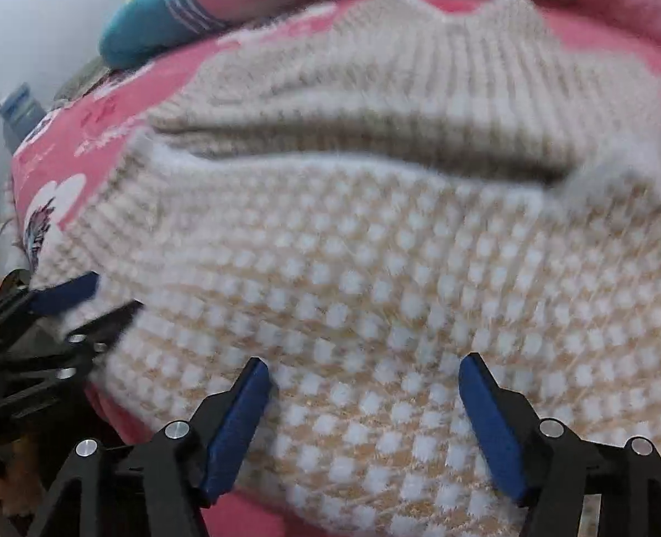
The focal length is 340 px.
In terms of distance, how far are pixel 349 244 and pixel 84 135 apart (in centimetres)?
60.5

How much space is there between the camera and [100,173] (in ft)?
1.07

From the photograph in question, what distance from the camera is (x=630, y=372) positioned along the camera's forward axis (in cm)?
8.8

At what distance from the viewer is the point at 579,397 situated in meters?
0.09

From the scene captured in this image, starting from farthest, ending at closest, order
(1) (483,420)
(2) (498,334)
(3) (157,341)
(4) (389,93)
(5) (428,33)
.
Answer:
(5) (428,33) > (4) (389,93) > (3) (157,341) > (2) (498,334) > (1) (483,420)

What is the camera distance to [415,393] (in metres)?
0.12

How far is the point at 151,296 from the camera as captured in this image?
0.17m

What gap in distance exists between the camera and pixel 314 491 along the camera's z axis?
0.10m

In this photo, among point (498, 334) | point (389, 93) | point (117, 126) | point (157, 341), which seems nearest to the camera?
point (498, 334)

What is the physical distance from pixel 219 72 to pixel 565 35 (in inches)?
16.99

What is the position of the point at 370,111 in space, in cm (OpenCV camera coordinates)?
(2.0, -8.3, 16.7)

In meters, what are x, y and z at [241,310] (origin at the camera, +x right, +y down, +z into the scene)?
(-0.039, 0.018, 0.145)

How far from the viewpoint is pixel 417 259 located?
0.14 m

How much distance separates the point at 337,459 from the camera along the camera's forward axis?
0.352 ft

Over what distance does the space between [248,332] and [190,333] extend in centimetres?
3.1

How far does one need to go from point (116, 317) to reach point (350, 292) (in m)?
0.13

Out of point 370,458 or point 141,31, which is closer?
point 370,458

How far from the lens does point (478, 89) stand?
166mm

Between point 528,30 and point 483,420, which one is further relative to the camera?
point 528,30

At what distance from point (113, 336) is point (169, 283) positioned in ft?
0.15

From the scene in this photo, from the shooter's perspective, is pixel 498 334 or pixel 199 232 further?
pixel 199 232

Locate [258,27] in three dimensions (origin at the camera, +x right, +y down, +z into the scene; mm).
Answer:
(-154, -476, 541)

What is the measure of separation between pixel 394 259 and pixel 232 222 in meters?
0.09
